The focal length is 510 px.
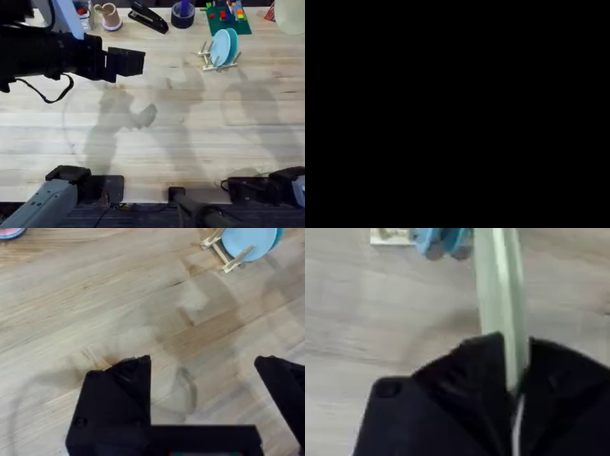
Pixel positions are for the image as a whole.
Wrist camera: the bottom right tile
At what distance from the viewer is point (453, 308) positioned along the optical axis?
514 millimetres

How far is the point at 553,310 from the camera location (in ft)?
1.71

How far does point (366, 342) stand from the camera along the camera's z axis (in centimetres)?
50.8

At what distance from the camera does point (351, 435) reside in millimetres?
507

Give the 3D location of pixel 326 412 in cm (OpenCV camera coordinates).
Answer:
(-12.3, 6.6, 50.5)

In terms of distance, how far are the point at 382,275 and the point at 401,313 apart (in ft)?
0.14

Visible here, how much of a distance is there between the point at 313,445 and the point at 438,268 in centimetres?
20.6

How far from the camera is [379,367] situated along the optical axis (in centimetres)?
50.9

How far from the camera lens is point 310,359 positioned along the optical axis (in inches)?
19.85

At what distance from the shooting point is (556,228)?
522 millimetres

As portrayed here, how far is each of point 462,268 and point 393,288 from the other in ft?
0.23

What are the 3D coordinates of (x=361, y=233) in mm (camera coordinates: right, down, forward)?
(-94, -108, 508)

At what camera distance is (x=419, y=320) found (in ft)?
1.68

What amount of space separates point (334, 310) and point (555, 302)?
0.720 feet
